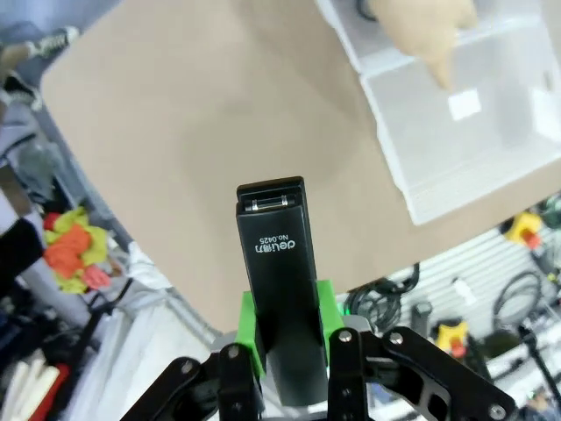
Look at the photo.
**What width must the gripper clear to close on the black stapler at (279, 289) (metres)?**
0.028 m

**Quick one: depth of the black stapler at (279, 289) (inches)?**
5.2 in

